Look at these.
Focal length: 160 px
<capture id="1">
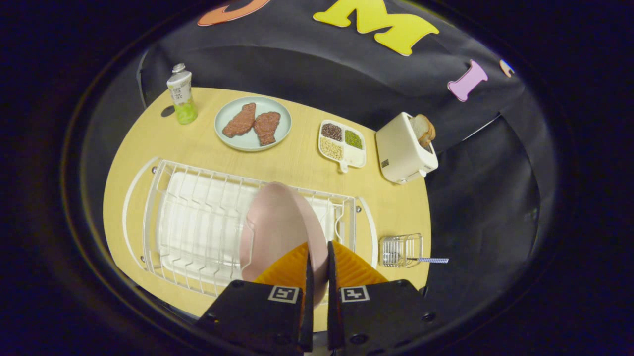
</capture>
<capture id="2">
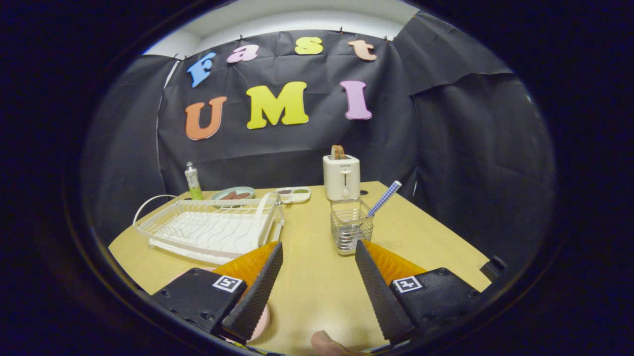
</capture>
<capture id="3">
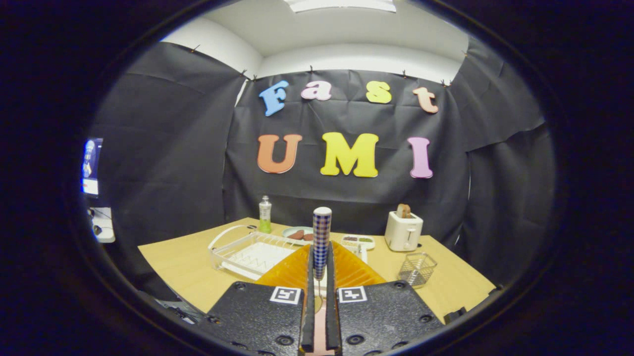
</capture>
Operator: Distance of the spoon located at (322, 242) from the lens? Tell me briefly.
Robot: About 10.5 cm.
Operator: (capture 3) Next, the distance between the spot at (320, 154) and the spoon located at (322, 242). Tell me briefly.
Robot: 94.1 cm or so.
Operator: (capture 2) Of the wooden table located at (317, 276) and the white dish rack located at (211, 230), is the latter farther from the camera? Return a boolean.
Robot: true
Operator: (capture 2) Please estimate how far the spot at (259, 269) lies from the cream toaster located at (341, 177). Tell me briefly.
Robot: I get 47.1 cm.
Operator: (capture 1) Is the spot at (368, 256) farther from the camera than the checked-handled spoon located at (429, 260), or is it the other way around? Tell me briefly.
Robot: The spot at (368, 256) is farther.
